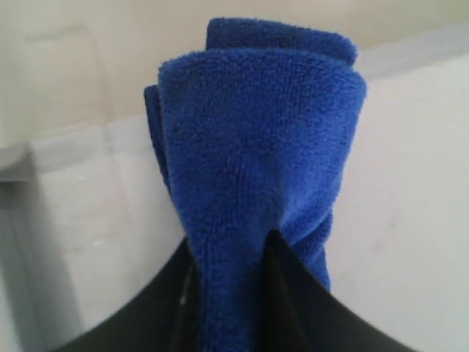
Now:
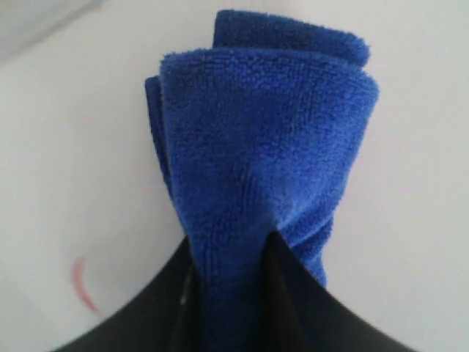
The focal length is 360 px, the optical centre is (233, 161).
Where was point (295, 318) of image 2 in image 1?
on the gripper
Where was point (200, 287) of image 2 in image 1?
on the gripper
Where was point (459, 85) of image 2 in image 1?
out of view
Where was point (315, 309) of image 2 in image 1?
on the gripper
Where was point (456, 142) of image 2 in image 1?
out of view
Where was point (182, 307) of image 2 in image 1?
on the gripper
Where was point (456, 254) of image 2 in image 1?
out of view
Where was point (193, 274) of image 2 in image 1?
on the gripper
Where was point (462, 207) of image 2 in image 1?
out of view
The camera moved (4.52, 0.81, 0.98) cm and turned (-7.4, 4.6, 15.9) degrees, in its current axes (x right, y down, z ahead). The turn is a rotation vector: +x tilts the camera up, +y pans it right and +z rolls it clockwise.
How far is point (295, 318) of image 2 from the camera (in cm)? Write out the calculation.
Same point in image 1: it moves with the camera, so can't triangulate
Depth by eye ≈ 6.7 cm
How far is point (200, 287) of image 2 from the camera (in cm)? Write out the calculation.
Same point in image 1: it moves with the camera, so can't triangulate
Depth by eye ≈ 8.5 cm
